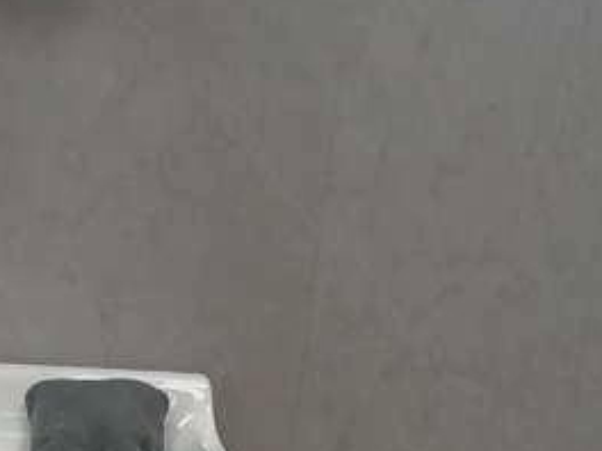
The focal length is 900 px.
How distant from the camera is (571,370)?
2.488 ft

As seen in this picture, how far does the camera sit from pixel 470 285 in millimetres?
724

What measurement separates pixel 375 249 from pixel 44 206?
0.251m

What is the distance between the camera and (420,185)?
0.701 metres

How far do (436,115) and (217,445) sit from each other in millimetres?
292

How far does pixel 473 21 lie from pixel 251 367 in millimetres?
297

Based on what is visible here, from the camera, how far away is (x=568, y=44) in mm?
716

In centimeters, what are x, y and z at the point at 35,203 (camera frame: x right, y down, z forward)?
(-18.7, -1.7, 61.3)

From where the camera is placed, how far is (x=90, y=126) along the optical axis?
61.8 centimetres

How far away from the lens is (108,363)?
645mm

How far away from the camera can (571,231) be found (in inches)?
29.17

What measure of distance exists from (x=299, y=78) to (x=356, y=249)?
134 millimetres

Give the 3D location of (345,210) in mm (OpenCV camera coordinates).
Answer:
(30, -10, 686)

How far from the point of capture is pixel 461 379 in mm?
733

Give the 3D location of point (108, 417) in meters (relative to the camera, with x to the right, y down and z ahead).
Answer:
(-0.122, 0.122, 0.544)

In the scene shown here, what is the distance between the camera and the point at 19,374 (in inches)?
23.68

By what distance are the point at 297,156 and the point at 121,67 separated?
0.142 metres

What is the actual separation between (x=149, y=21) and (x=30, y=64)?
0.284ft
